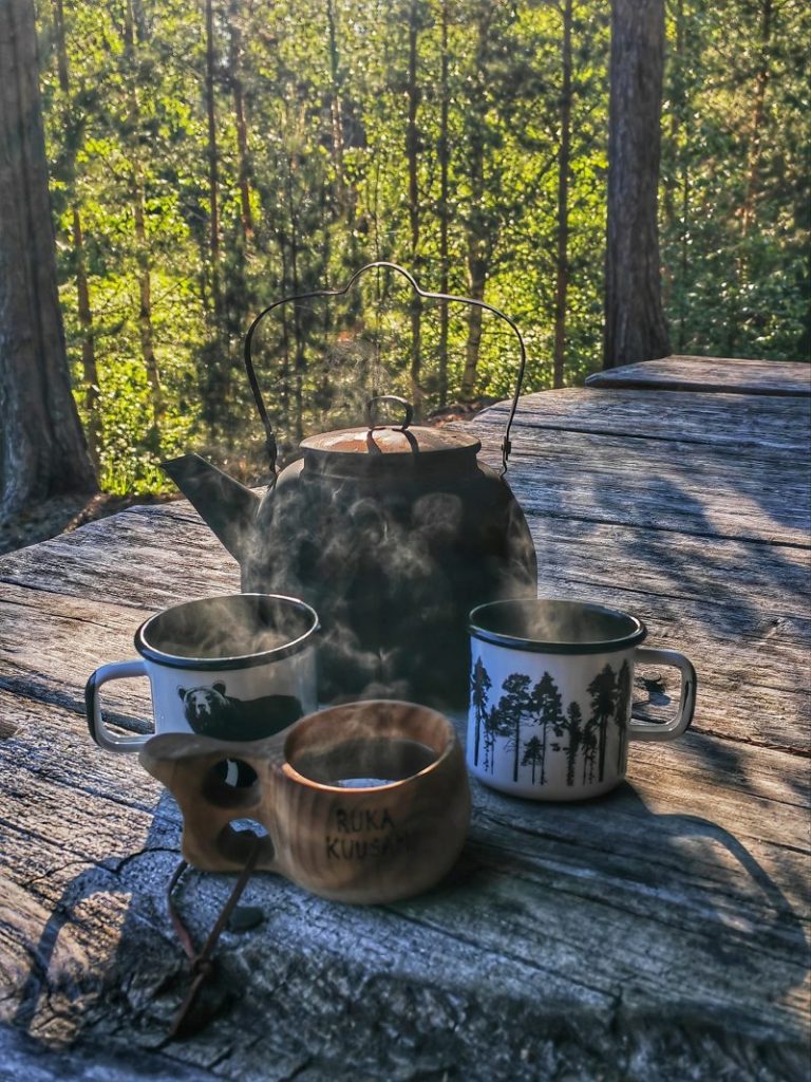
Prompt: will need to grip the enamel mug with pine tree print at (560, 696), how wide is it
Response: ~9.8 cm.

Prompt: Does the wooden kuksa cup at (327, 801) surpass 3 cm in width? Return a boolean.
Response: True

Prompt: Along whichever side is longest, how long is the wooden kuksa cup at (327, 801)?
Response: ~14.1 cm.

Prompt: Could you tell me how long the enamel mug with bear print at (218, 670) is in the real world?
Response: ~11.3 cm.

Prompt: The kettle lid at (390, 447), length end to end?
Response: ~9.6 cm.

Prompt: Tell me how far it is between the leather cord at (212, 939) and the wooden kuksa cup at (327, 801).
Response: ~7.3 cm.

